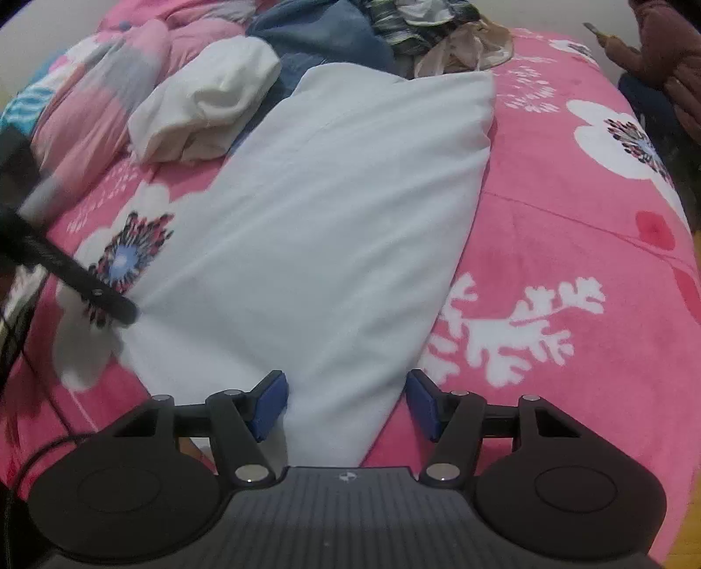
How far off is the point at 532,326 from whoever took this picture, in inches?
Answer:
6.2 in, roughly.
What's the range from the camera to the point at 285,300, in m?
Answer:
The depth is 0.186 m.
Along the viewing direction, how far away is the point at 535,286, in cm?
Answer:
Close to 17.0 cm.
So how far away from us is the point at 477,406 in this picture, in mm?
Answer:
The point at 477,406 sits about 88 mm away.
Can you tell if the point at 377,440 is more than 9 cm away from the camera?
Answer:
yes
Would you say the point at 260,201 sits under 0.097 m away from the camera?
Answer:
no
